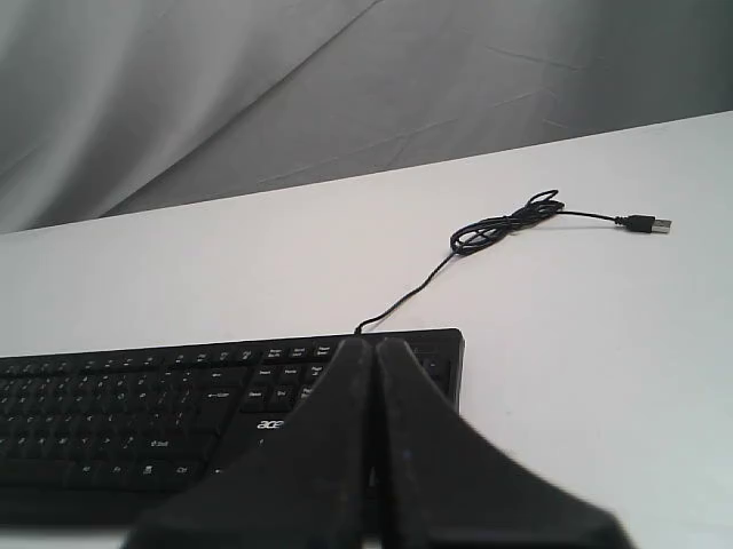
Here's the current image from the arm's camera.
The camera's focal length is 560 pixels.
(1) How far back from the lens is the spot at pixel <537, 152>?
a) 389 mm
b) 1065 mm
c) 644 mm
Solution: c)
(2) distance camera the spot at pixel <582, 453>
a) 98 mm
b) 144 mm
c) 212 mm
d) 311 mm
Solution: d)
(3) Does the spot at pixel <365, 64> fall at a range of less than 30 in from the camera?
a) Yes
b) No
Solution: b)
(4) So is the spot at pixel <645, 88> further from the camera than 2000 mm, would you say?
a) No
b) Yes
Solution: a)
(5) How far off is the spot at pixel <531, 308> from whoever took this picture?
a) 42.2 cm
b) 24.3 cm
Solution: a)
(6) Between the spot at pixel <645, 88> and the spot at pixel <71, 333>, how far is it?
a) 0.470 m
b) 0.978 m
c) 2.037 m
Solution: b)
